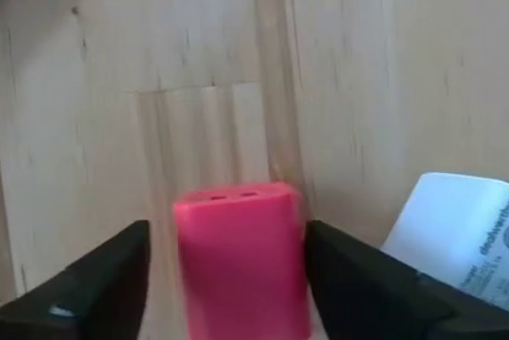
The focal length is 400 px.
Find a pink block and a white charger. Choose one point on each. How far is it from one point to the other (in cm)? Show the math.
Pink block: at (239, 224), depth ≈ 9.6 cm
White charger: at (480, 232), depth ≈ 9.1 cm
Gap in the image plane ≈ 5.5 cm
Depth gap = 9.6 - 9.1 = 0.5 cm
Straight-line distance = √(gap in the image plane² + depth gap²) = √(5.5² + 0.5²) = 5.5 cm
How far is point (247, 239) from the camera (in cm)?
9.6
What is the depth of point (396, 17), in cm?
12.7
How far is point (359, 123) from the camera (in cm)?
12.9
